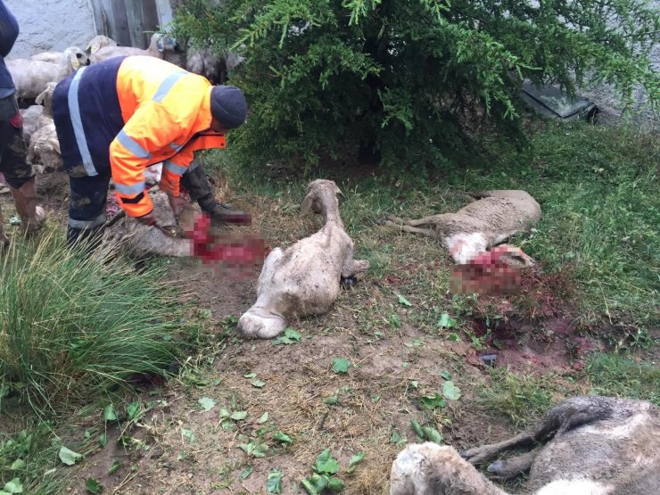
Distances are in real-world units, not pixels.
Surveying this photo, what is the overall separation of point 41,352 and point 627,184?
16.7 feet

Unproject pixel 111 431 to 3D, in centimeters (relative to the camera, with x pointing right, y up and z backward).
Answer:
(-123, -104, -322)

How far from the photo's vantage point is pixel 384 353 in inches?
143

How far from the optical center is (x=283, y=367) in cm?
351

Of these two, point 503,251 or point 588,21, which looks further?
point 588,21

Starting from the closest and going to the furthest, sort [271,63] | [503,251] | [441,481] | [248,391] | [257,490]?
[441,481] → [257,490] → [248,391] → [503,251] → [271,63]

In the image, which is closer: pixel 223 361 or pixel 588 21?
pixel 223 361

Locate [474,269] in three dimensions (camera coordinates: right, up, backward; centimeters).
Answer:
(111, -17, -437)

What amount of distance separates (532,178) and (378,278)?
7.69ft

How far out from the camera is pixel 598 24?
17.8 ft

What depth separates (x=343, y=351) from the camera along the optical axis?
362 cm

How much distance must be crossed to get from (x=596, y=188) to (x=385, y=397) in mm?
3355

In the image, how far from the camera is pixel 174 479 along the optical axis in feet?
9.50

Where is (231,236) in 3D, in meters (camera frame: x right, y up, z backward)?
(-0.76, 0.08, -4.41)

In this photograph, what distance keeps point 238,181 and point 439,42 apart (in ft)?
7.54

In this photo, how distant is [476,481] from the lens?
2318mm

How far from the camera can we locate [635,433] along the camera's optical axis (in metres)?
2.54

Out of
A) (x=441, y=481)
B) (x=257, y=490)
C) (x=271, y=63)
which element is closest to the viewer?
(x=441, y=481)

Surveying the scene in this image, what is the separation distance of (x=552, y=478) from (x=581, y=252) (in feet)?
7.97

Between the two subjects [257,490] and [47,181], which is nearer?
[257,490]

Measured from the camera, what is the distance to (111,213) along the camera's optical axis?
17.2 ft

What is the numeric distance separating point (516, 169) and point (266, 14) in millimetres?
2950

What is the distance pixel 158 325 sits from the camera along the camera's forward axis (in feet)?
11.7
